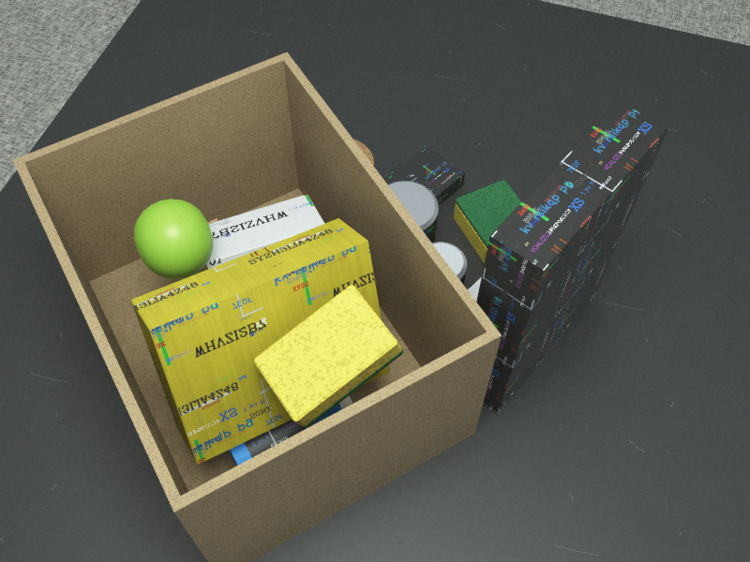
**Question:** Quick one: depth of the box at x=241, y=323? Use a full sentence.
**Answer:** The scene depth at the box at x=241, y=323 is 29.4 inches.

**Question:** Quick one: depth of the sponge at x=327, y=357? Use a full sentence.
**Answer:** The scene depth at the sponge at x=327, y=357 is 29.0 inches.

**Question:** Quick one: depth of pixel x=380, y=559? Use a full sentence.
**Answer:** The scene depth at pixel x=380, y=559 is 32.3 inches.

**Question:** Quick one: depth of pixel x=125, y=258? Use a full sentence.
**Answer:** The scene depth at pixel x=125, y=258 is 39.1 inches.

**Question:** Quick one: depth of pixel x=319, y=159? Use a full sentence.
**Answer:** The scene depth at pixel x=319, y=159 is 36.5 inches.

